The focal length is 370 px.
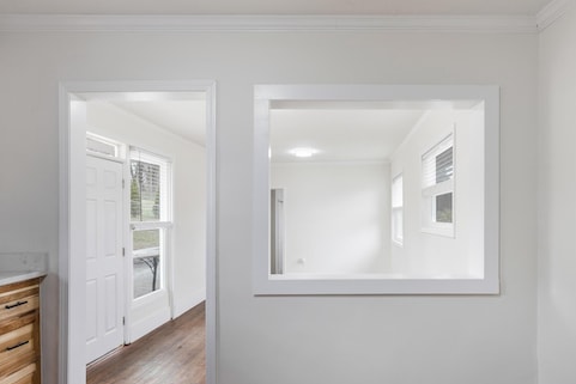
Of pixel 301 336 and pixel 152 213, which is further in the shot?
pixel 152 213

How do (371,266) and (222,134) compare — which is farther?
(371,266)

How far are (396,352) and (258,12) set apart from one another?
7.44 feet

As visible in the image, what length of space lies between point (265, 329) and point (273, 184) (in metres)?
5.39

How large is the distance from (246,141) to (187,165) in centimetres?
318

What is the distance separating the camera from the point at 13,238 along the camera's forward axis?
2.33 m

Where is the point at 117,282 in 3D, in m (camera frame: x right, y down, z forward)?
(-1.70, 0.92, 3.66)

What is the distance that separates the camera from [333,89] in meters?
2.34

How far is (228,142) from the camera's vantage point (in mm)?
2342

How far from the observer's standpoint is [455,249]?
3.07m

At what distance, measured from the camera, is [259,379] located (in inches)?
88.4

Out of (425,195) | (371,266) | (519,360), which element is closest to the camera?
(519,360)

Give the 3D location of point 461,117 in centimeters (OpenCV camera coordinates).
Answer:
(143, -61, 304)

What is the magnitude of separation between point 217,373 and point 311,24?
226 centimetres

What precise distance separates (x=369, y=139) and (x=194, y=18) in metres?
3.54

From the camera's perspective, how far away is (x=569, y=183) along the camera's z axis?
202 centimetres

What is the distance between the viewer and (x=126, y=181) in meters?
3.86

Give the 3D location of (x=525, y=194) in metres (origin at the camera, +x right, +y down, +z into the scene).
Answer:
(1.49, 0.02, 2.28)

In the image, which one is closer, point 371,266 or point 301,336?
point 301,336

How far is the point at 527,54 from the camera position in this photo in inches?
91.8

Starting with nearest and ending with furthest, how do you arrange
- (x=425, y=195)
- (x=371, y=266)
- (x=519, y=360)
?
(x=519, y=360), (x=425, y=195), (x=371, y=266)

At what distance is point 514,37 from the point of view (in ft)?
7.67

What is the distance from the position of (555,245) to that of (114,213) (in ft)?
11.9
